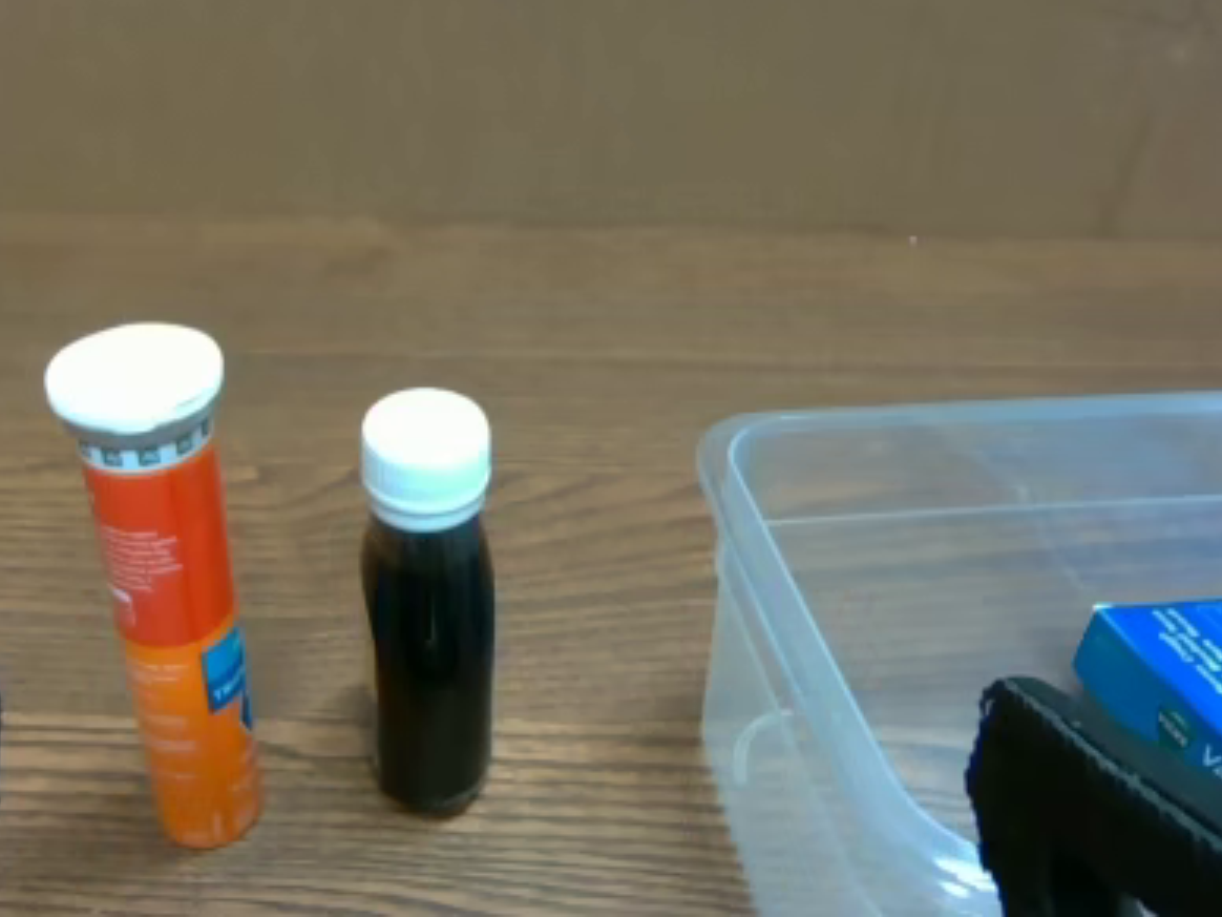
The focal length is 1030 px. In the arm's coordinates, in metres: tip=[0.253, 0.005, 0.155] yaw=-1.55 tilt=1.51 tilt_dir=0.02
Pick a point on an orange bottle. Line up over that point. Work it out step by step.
Orange bottle: pixel (133, 382)
Where the gripper would land: below the image
Error right in the image ≈ -0.067 m
Error up in the image ≈ 0.103 m
Image right, in the arm's axes = (cos(yaw), sin(yaw)) = (cos(-1.55), sin(-1.55)) = (0.021, -1.000)
Image up, in the arm's axes = (-sin(yaw), cos(yaw)) = (1.000, 0.021)
Move = error right × image right + error up × image up = -0.067 × (0.021, -1.000) + 0.103 × (1.000, 0.021) = (0.102, 0.069) m
Goal = tip + move = (0.253, 0.005) + (0.102, 0.069) = (0.355, 0.074) m
Distance to move = √(0.102² + 0.069²) = 0.123 m
Lined up before the move (within 0.02 m)? 0.123 ≥ 0.02, so no
